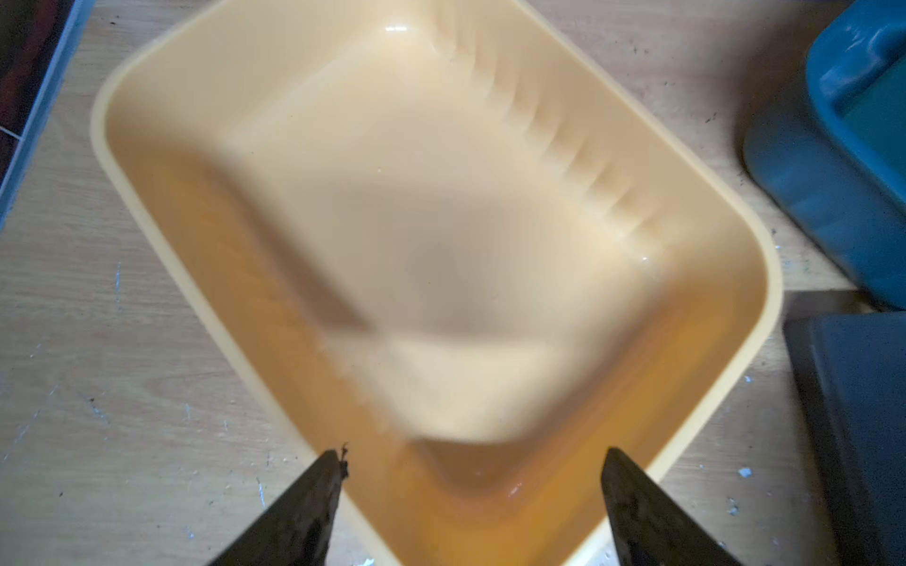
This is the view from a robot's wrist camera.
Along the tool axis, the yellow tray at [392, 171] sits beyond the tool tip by 0.19 metres.
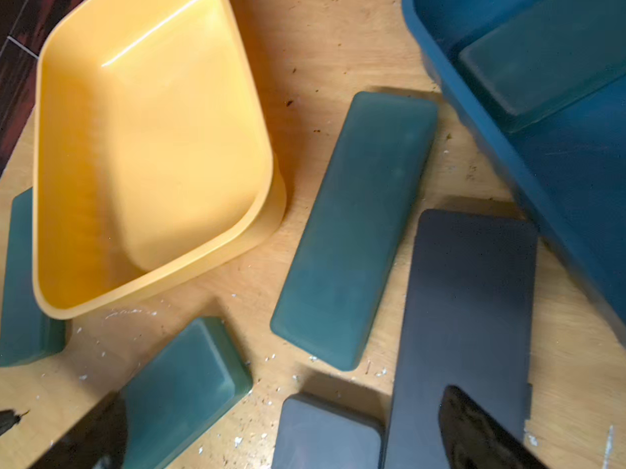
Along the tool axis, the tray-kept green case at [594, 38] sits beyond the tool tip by 0.18 metres.
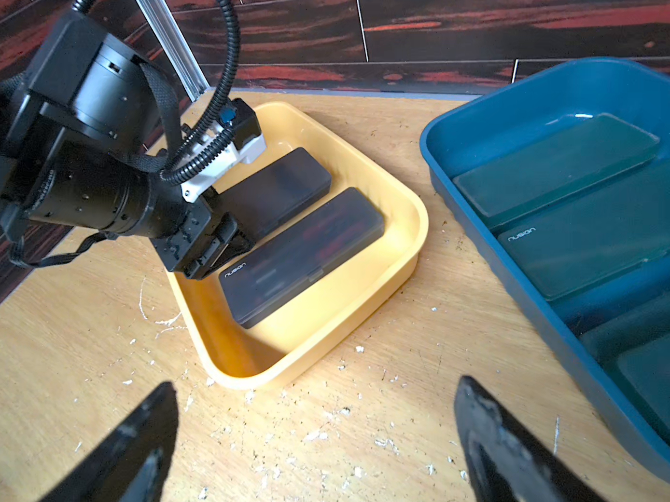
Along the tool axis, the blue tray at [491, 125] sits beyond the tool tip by 0.34 metres.
